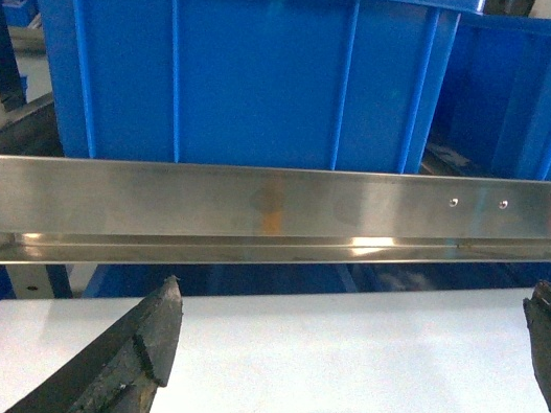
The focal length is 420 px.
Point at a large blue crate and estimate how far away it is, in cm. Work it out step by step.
Location: (204, 56)
Edges: (47, 46), (446, 66)
Apparent span = √((446 - 47)² + (66 - 46)²) = 400 px
Actual span ≈ 31.0 cm
Distance = focal length × actual span / apparent span = 420 × 31.0 / 400 = 32.5 cm
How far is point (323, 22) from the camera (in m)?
0.319
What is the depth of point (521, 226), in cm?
45.0
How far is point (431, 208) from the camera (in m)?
0.414
